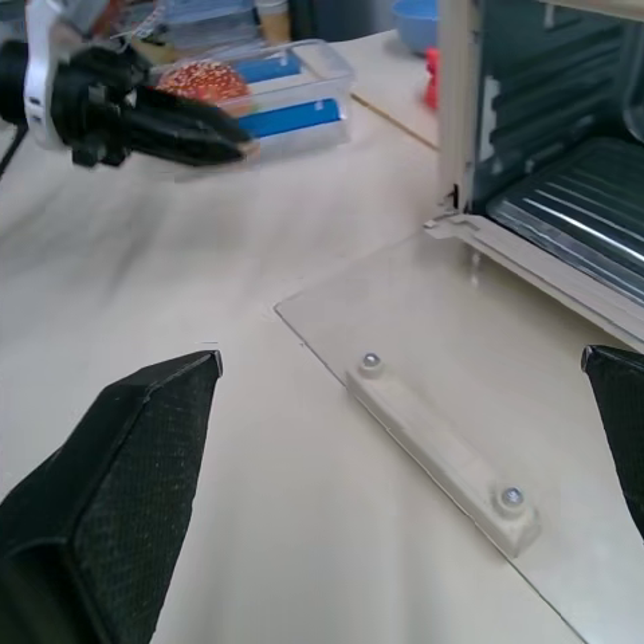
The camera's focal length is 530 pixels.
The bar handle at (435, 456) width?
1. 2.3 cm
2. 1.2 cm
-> 1
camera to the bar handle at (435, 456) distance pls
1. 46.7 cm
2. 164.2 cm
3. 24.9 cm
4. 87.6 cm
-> 3
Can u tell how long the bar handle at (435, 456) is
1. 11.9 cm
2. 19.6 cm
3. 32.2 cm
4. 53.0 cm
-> 1
